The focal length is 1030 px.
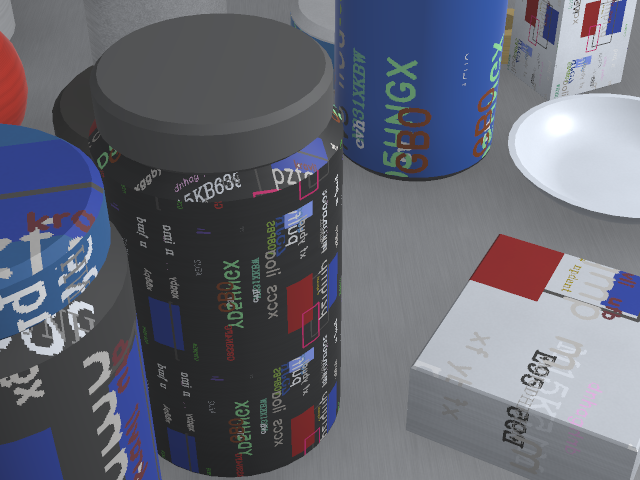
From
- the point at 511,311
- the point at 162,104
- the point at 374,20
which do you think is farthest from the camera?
the point at 374,20

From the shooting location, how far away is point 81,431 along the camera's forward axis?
0.209 metres

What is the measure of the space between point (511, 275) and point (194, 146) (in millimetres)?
153

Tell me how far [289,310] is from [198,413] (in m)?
0.046

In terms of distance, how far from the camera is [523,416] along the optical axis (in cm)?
31.8

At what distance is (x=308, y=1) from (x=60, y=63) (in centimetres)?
13.8

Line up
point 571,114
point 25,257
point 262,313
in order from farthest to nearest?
point 571,114, point 262,313, point 25,257

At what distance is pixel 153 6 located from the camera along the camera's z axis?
40.1 centimetres

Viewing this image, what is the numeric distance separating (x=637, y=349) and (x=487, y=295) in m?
0.053

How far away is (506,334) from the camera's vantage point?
34.2cm

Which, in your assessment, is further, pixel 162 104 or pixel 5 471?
pixel 162 104

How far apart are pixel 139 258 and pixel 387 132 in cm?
19.2

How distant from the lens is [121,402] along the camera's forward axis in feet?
0.716

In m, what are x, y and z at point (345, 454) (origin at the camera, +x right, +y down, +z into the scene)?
(0.008, 0.071, 0.342)

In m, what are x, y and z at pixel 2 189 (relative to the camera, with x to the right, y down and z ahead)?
(-0.062, -0.010, 0.202)

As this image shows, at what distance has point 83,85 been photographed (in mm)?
465

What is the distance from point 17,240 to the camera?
0.189 metres

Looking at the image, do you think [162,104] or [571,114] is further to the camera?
[571,114]

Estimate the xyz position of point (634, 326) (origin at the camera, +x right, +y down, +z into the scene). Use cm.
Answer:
(10.5, 2.9, 34.4)

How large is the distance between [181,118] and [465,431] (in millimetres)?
147

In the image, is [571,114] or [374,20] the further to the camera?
[571,114]

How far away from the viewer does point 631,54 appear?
559mm

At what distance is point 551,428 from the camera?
0.315 meters
